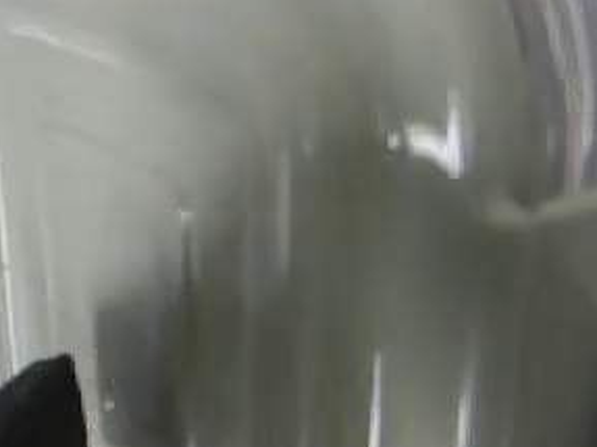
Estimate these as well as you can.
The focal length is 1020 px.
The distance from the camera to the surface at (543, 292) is 9.1 cm.
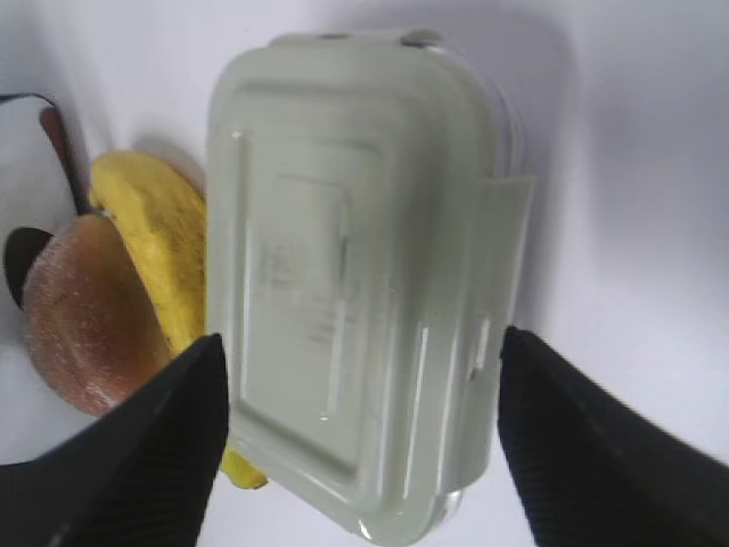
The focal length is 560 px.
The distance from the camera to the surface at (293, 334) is 17.1 cm.
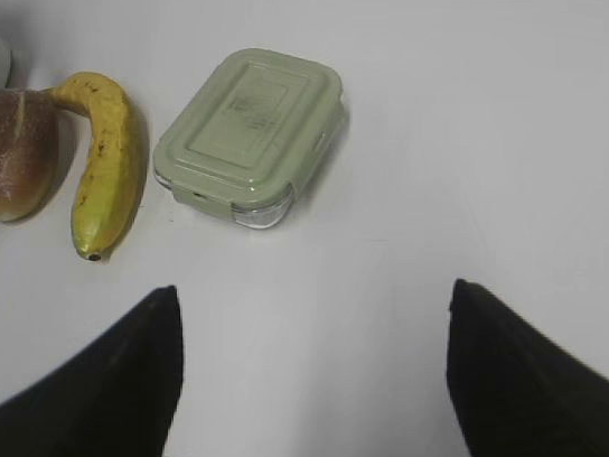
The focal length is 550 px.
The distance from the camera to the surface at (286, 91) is 40.1 cm.
